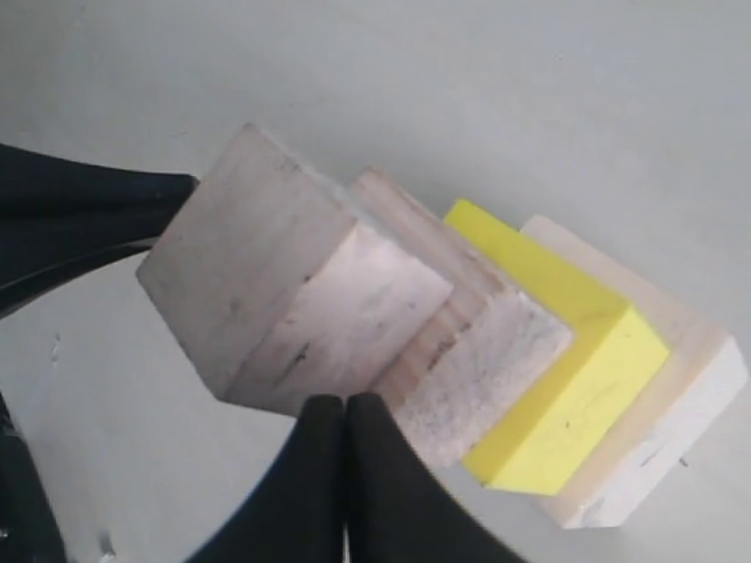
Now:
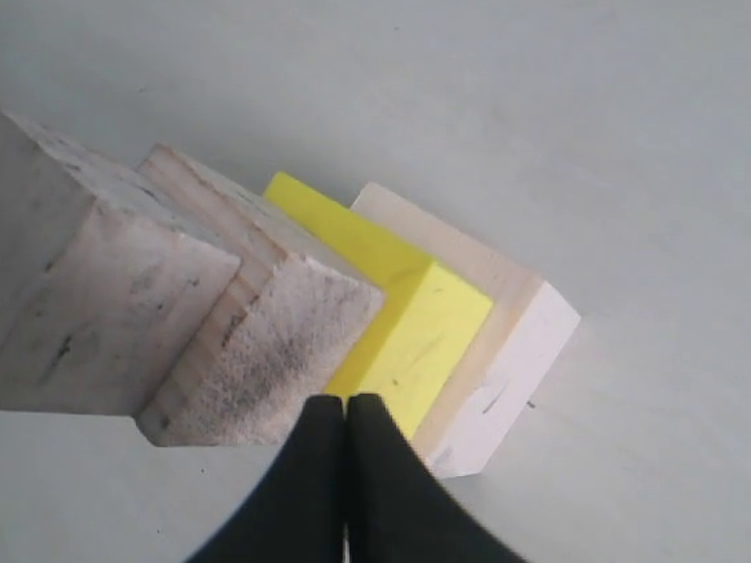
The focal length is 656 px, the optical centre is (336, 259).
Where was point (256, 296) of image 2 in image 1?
[467, 325]
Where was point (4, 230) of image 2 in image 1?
[262, 240]
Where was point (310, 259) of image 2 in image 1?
[521, 293]
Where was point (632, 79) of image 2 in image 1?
out of view
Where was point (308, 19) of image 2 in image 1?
[468, 44]
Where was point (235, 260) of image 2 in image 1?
[448, 287]
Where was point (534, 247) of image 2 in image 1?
[700, 296]
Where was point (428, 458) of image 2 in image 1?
[582, 504]
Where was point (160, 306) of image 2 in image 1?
[380, 324]
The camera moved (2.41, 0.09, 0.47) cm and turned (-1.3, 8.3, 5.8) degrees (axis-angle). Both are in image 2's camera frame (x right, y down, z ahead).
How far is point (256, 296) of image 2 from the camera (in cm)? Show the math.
Match in image 1: (467, 325)
Lens distortion: small
With the camera's turn undone = (467, 325) rotated by (1.3, -8.3, -5.8) degrees = (375, 300)
Disparity in x = 375 - 256 = 119 px
Pixels from centre = 375 - 336 = 39 px
Depth = (focal length * move right - pixels from centre * move ahead) / disparity = (656 * 2.41 - 39 * 0.47) / 119 = (1580.96 - 18.33) / 119 = 1562.63 / 119 = 13.1 cm
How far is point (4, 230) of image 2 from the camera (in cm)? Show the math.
Match in image 1: (262, 240)
Lens distortion: small
With the camera's turn undone = (262, 240) rotated by (1.3, -8.3, -5.8) degrees = (161, 237)
Disparity in x = 161 - 4 = 157 px
Pixels from centre = 161 - 336 = -175 px
Depth = (focal length * move right - pixels from centre * move ahead) / disparity = (656 * 2.41 - (-175) * 0.47) / 157 = (1580.96 - (-82.25)) / 157 = 1663.21 / 157 = 10.6 cm
